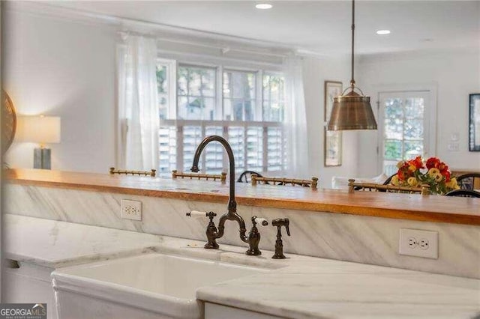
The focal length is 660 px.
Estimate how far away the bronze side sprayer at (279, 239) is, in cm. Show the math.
Endpoints: (281, 218), (281, 259)
Real size ~ 13.4 cm
Size in the image = 259 - 218 = 41 px
Distance = focal length * real size / size in the image = 660 * 13.4 / 41 = 215.7 cm
